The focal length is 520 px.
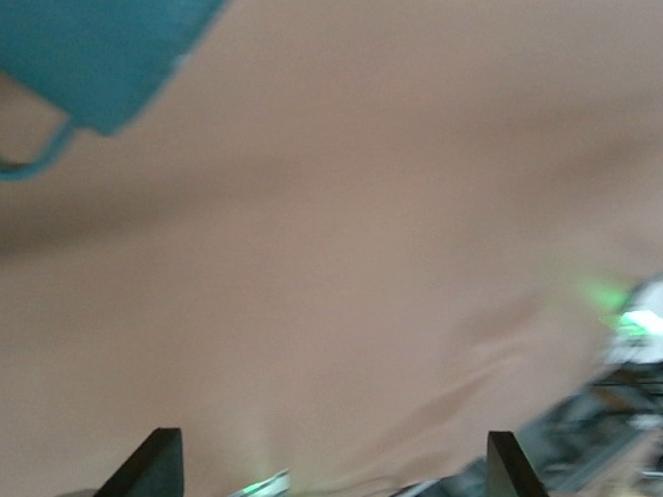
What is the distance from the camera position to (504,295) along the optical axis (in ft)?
2.687

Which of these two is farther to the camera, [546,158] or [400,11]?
[546,158]

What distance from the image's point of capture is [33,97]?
36.9 centimetres

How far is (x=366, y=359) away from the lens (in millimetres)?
694

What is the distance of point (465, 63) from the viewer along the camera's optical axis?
55.7 centimetres

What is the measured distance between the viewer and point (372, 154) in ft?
1.792

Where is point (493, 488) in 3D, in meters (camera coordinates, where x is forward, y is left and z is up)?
(0.140, -0.045, -0.067)

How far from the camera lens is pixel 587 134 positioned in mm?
747

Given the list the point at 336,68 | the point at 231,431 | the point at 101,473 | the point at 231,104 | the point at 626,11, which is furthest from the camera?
the point at 626,11

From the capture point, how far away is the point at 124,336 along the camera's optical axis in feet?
1.599

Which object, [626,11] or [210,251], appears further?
[626,11]

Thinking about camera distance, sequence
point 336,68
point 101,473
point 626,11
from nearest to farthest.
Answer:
point 336,68
point 101,473
point 626,11

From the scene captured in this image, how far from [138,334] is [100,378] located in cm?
5.4

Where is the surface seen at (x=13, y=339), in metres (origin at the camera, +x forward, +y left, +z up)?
(0.435, 0.257, -0.074)

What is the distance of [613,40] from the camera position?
0.680m

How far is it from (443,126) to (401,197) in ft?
0.305

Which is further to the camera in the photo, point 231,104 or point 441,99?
point 441,99

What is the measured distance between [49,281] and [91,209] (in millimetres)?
68

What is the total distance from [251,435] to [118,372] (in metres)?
0.206

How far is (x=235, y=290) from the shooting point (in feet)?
1.741

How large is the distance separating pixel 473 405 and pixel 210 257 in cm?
63.9

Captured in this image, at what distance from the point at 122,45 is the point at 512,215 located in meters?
0.595

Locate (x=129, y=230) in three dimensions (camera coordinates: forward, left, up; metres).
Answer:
(0.446, 0.169, 0.015)
